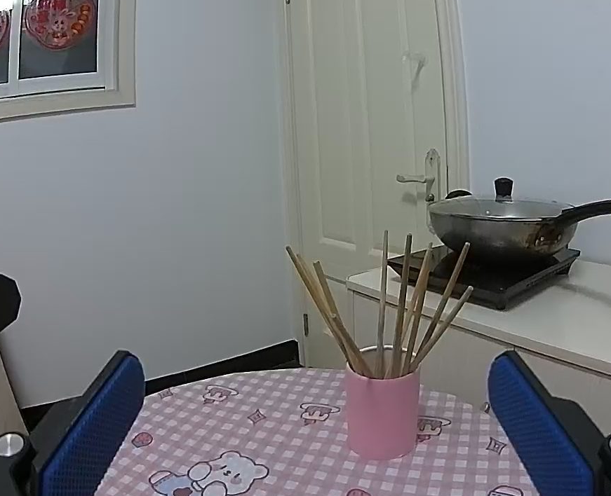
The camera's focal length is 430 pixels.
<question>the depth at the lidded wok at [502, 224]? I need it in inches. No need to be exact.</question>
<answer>27</answer>
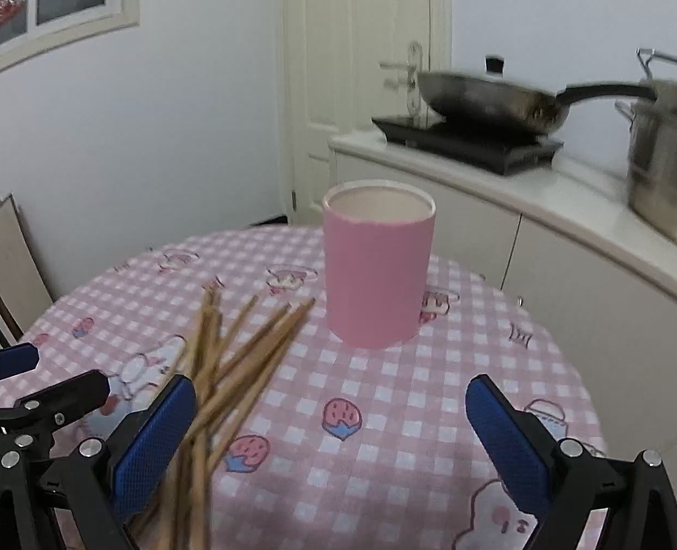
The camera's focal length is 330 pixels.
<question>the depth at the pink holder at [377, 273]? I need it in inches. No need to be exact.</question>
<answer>9</answer>
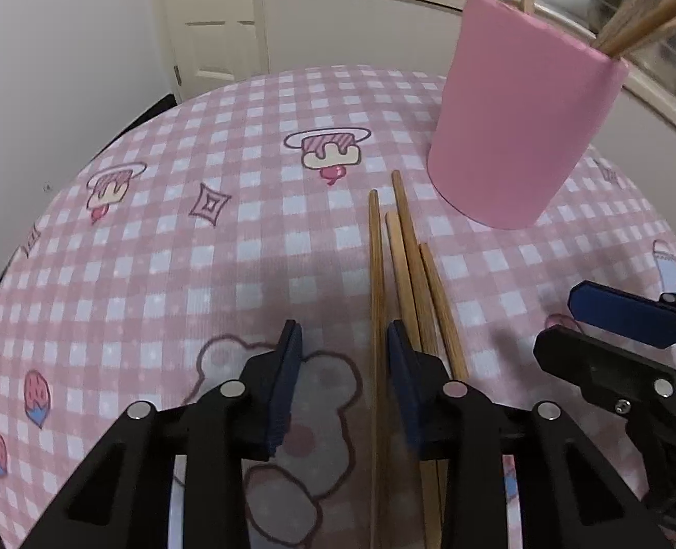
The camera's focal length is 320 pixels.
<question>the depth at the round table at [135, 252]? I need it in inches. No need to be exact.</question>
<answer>6</answer>
